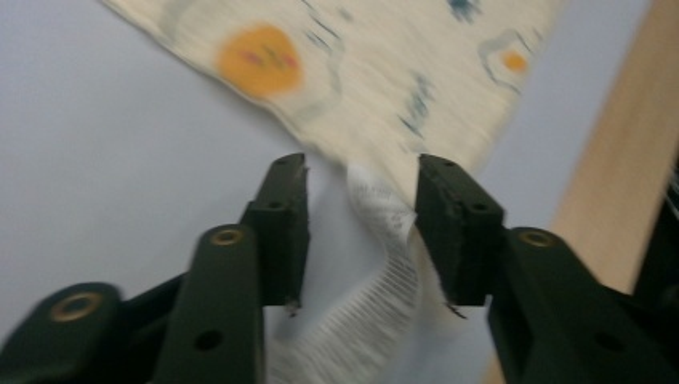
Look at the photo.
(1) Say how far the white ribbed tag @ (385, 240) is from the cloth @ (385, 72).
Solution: 8.1 centimetres
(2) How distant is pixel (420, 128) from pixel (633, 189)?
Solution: 10.1 centimetres
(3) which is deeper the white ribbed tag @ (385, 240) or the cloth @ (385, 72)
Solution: the cloth
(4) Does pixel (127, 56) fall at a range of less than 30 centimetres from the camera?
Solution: yes
